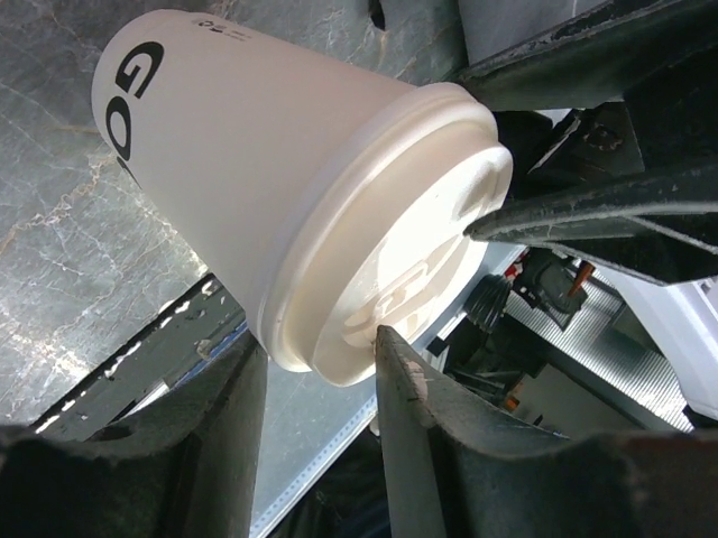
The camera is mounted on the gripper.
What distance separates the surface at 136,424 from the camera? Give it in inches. ~2.9in.
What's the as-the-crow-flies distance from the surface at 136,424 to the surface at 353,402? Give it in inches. ~23.4in.
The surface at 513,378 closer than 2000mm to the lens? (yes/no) No.
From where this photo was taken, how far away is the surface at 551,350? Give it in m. ~4.136m.
